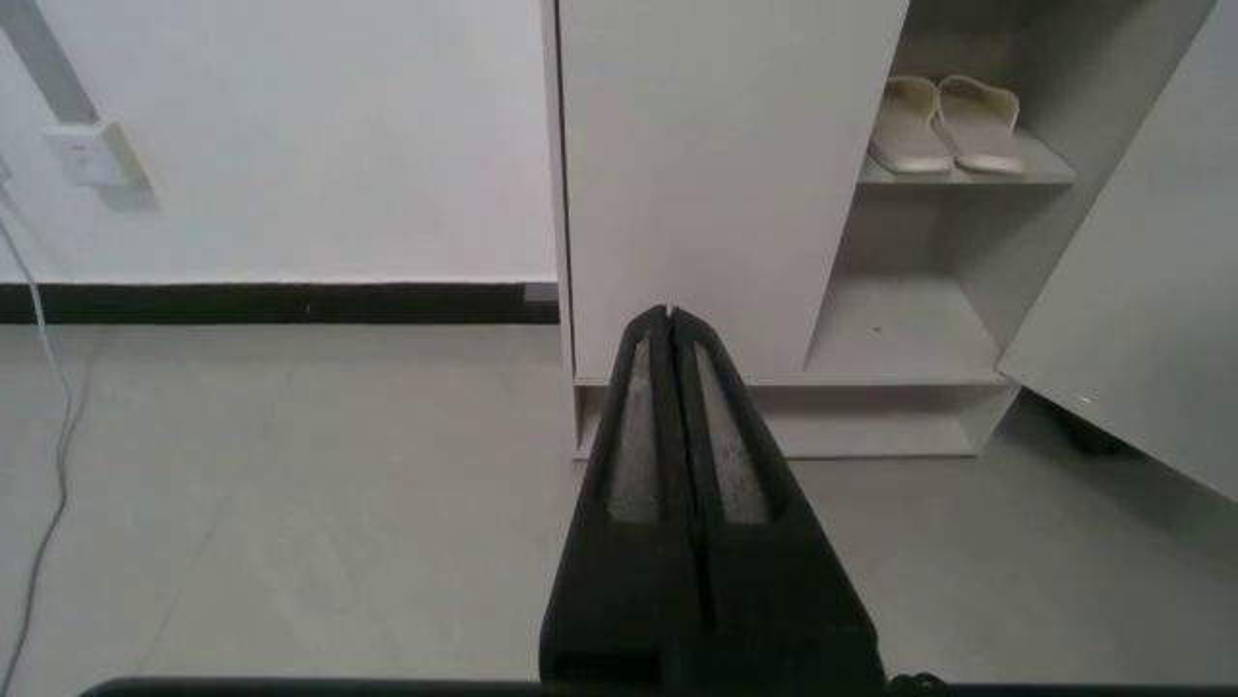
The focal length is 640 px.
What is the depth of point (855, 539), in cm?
81.0
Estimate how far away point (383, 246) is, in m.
0.967
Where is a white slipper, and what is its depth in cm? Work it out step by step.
Pixel: (977, 107)
Endpoints: (935, 124), (1014, 124)
Apparent size = 1014 - 935 = 79 px
Real size: about 9.3 cm
Distance = focal length * real size / apparent size = 640 * 9.3 / 79 = 75.3 cm
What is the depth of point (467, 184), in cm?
90.0
